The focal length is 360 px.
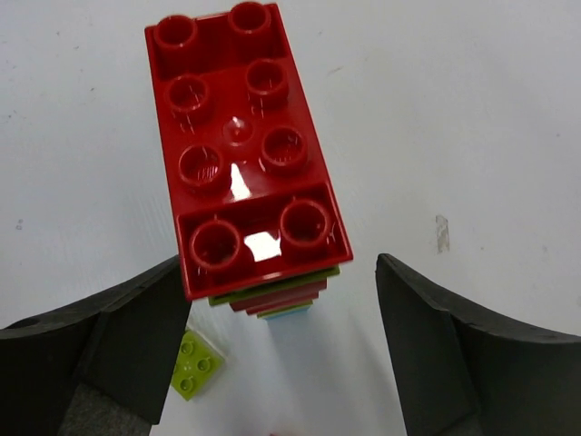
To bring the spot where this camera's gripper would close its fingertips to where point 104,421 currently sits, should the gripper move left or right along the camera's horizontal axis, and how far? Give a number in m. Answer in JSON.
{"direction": "left", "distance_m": 0.039}

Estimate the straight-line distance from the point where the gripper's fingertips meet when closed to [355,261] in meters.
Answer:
0.137

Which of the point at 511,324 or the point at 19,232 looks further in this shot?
the point at 19,232

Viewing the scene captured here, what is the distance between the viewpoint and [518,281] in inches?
10.75

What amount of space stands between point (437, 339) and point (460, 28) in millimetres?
362

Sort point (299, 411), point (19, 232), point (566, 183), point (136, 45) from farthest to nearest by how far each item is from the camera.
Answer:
1. point (136, 45)
2. point (566, 183)
3. point (19, 232)
4. point (299, 411)

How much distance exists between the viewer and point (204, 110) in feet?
0.250

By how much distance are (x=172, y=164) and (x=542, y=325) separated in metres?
0.297

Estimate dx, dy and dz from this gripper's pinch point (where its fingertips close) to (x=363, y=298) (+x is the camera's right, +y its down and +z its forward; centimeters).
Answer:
(5.5, 4.3, 11.8)

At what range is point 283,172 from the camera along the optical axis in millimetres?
69

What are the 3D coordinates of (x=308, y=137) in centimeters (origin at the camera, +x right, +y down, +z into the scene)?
(0.2, -1.6, 7.5)

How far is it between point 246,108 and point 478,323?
2.72 inches

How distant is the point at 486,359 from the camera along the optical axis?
6.1 centimetres

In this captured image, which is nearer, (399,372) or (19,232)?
(399,372)

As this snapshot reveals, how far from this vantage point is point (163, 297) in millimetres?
114

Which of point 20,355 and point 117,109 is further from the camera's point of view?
point 117,109

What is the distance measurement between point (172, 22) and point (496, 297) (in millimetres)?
281

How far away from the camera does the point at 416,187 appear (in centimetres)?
29.5

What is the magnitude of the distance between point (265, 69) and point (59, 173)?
11.27 inches

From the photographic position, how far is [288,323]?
0.261 m

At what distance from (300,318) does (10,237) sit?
0.775 ft

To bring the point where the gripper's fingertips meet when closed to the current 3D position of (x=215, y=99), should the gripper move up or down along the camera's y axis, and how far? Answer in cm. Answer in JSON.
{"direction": "up", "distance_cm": 4.5}

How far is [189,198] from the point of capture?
7.0 centimetres

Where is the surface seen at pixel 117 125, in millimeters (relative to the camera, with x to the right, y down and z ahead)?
(-158, -78, 308)

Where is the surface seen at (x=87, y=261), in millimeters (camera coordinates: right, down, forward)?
(-163, 35, 272)

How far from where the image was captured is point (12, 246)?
27.5 cm

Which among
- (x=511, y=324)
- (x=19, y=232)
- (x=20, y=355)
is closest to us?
(x=20, y=355)
